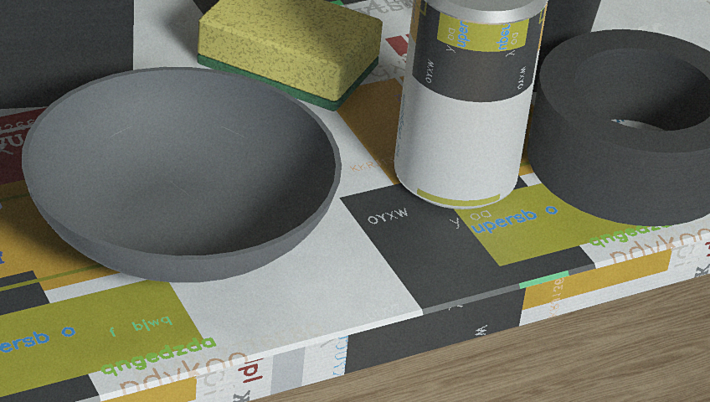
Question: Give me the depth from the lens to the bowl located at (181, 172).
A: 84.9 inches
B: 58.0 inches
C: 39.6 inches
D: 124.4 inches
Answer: C

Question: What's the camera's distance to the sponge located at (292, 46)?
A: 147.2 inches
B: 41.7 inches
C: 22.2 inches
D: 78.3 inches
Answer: B

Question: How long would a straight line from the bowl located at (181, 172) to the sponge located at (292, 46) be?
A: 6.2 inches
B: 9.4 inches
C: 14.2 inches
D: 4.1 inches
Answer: D

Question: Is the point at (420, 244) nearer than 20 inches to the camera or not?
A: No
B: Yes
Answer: A

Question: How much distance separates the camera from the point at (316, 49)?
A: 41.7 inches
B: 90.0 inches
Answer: A

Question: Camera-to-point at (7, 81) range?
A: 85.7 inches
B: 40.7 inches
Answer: B

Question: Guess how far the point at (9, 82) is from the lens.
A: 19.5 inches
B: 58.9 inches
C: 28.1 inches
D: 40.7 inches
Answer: D

